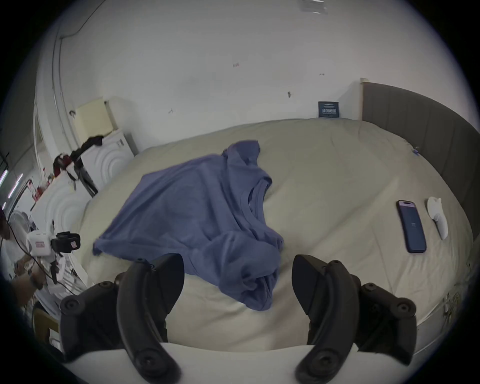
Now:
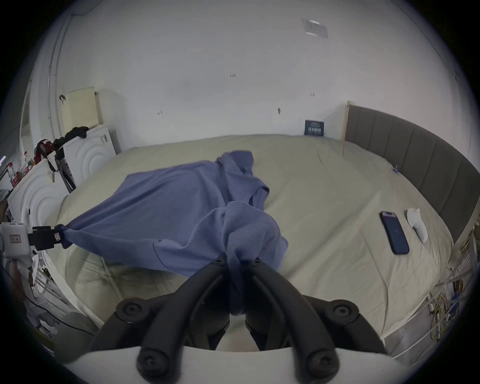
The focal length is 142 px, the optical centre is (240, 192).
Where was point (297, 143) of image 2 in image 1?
[309, 127]
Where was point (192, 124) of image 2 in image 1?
[203, 118]
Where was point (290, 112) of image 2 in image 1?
[300, 95]
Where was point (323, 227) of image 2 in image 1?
[327, 220]
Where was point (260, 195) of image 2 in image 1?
[261, 185]
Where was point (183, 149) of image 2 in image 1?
[195, 144]
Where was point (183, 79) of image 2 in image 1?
[187, 76]
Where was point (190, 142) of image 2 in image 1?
[202, 137]
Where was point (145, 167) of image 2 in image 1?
[159, 166]
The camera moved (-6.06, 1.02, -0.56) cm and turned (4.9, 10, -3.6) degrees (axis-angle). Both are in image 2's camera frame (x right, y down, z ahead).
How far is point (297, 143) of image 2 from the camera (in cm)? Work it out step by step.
Match in image 1: (309, 127)
Lens distortion: too large to triangulate
Depth: about 77.7 cm
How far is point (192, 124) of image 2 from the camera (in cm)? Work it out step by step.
Match in image 1: (203, 118)
Lens distortion: too large to triangulate
Depth: about 103.4 cm
